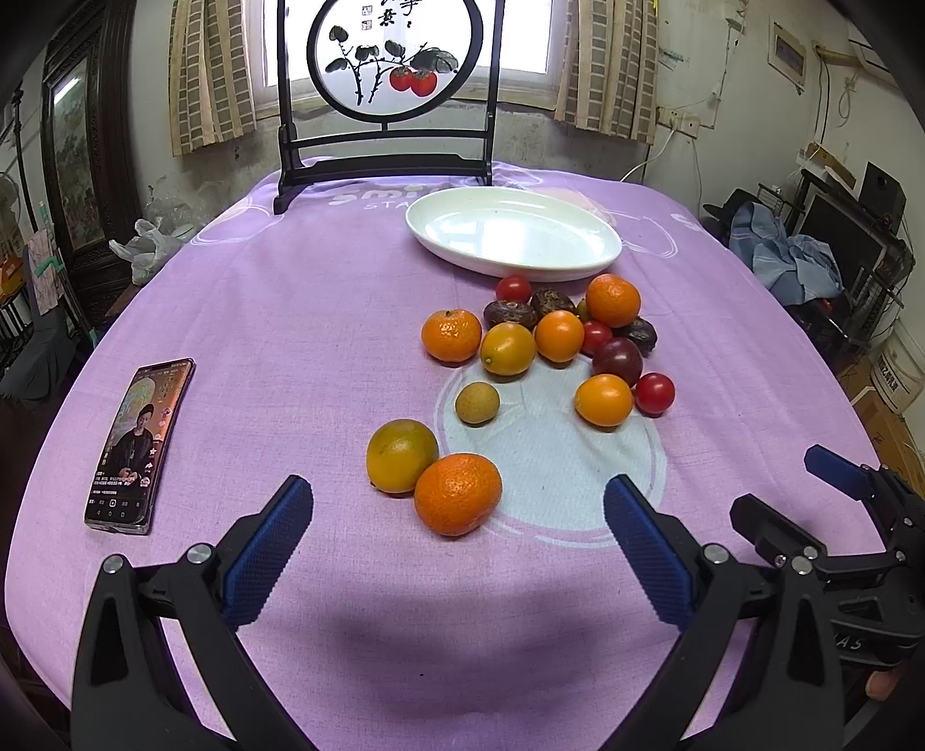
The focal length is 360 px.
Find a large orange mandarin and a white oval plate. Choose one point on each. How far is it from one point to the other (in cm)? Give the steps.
Large orange mandarin: pixel (457, 491), depth ≈ 15.5 cm
White oval plate: pixel (486, 230), depth ≈ 41.4 cm
Difference in the image plane ≈ 23.9 cm
Depth difference = 41.4 − 15.5 = 25.9 cm
Total distance = √(difference in the image plane² + depth difference²) = √(23.9² + 25.9²) = 35.2 cm
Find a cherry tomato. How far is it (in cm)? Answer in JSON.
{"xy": [653, 389], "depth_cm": 22.4}
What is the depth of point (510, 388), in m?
0.25
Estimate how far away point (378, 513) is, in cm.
18.2
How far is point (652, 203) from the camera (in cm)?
56.0
